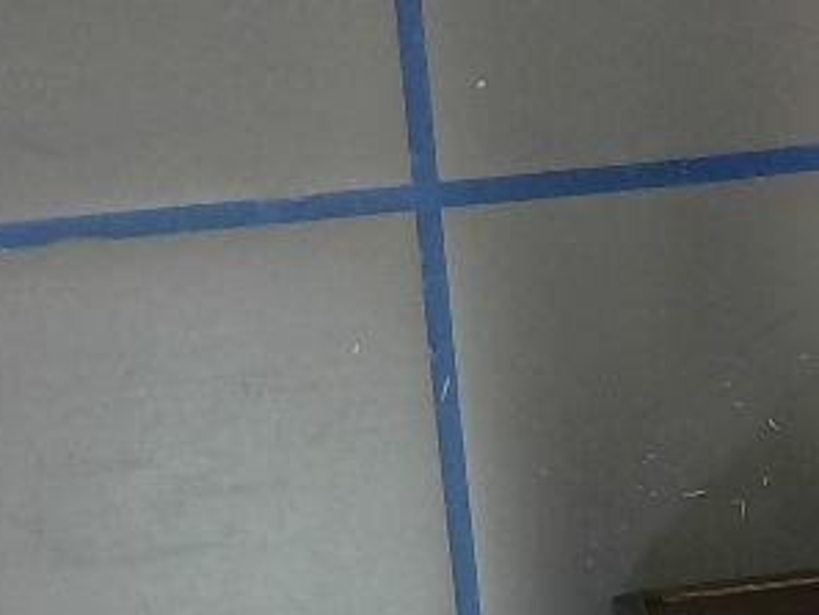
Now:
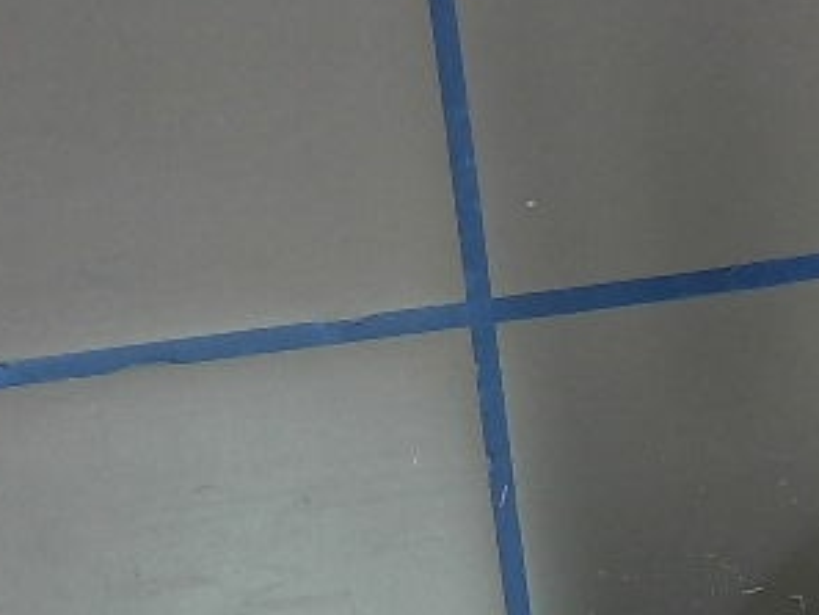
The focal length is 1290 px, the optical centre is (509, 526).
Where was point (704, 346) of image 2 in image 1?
[655, 241]
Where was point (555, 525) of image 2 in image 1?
[497, 419]
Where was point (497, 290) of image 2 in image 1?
[444, 175]
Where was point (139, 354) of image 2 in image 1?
[74, 228]
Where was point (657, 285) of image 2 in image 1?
[609, 176]
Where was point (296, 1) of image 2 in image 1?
out of view
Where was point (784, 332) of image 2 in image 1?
[736, 229]
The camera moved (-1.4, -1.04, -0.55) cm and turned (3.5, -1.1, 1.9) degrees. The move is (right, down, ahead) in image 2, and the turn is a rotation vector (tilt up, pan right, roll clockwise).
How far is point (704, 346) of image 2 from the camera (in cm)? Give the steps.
Match in image 1: (655, 241)
Lens distortion: small
Without the rotation = (655, 241) rotated by (-3.5, 1.1, -1.9) degrees = (670, 317)
Shift in x = 670 - 704 = -34 px
Pixels from centre = 670 - 509 = 161 px
Depth = (focal length × move right - pixels from centre × move ahead) / shift = (1290 × (-1.4) - 161 × (-0.55)) / (-34) = (-1806 - (-88.55)) / (-34) = -1717.45 / (-34) = 50.5 cm
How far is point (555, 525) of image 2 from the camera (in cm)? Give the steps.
Match in image 1: (497, 419)
Lens distortion: small
Without the rotation = (497, 419) rotated by (-3.5, 1.1, -1.9) degrees = (520, 498)
Shift in x = 520 - 555 = -35 px
Pixels from centre = 520 - 509 = 11 px
Depth = (focal length × move right - pixels from centre × move ahead) / shift = (1290 × (-1.4) - 11 × (-0.55)) / (-35) = (-1806 - (-6.05)) / (-35) = -1799.95 / (-35) = 51.4 cm
